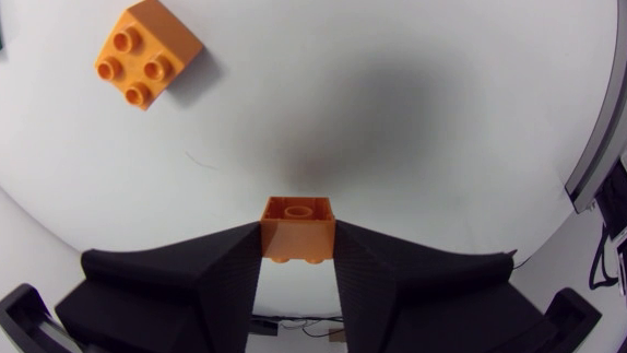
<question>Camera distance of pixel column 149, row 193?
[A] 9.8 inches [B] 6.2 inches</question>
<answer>B</answer>
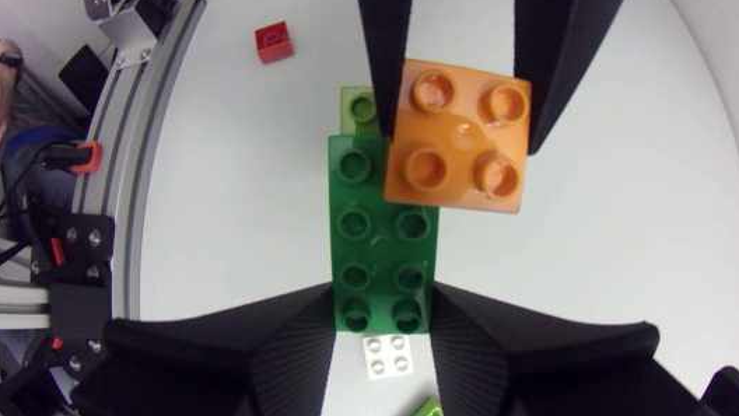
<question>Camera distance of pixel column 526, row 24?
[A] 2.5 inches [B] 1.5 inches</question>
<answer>A</answer>
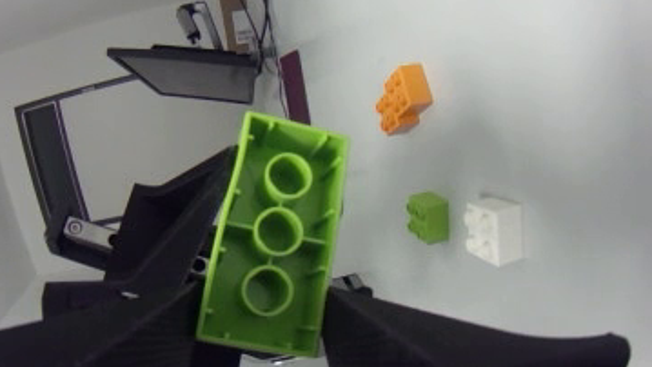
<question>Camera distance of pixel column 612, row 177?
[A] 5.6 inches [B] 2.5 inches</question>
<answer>A</answer>
